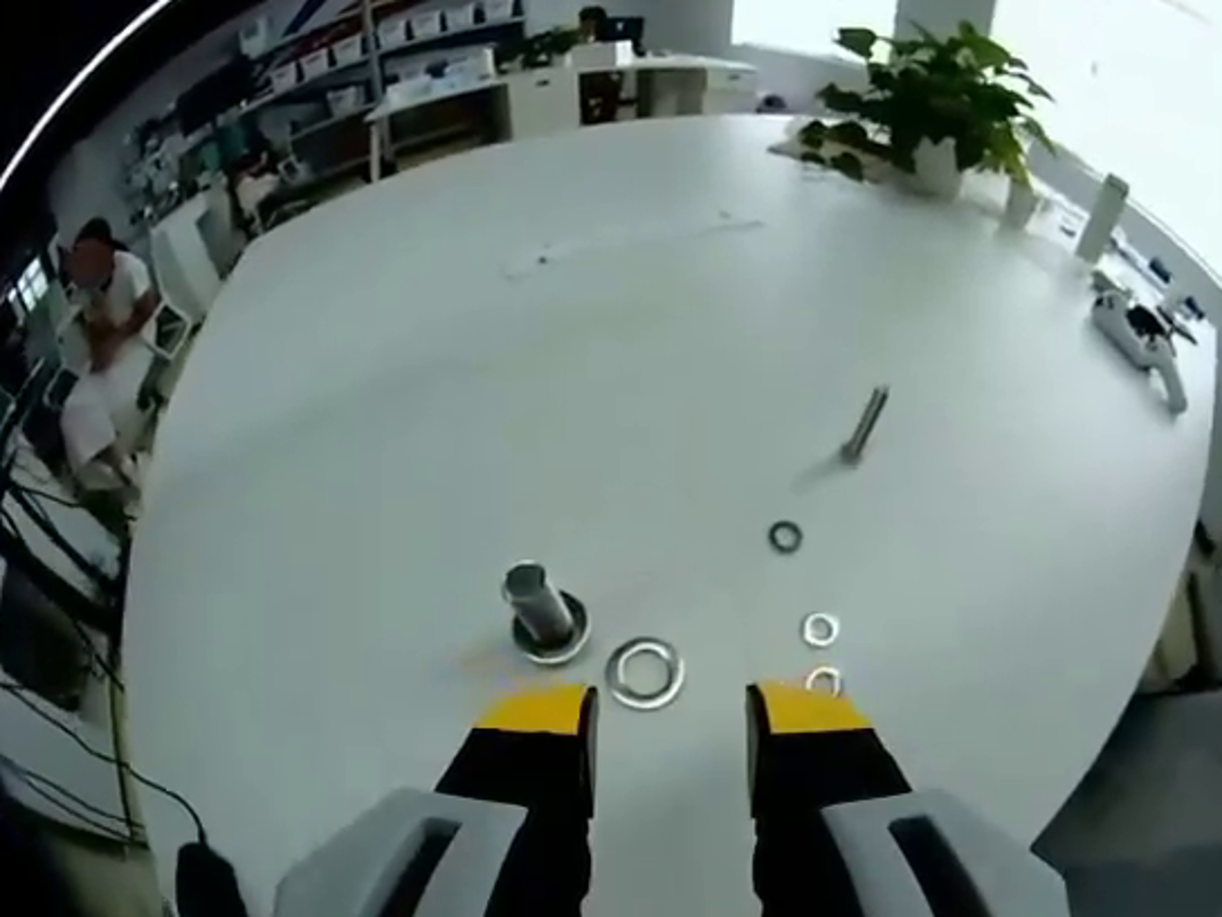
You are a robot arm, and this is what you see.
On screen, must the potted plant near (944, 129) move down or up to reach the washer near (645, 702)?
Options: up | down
down
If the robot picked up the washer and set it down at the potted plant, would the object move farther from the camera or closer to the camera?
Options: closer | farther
farther
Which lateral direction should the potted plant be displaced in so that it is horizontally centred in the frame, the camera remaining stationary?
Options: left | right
left
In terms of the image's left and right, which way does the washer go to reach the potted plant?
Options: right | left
right
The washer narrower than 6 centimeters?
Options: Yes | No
Yes
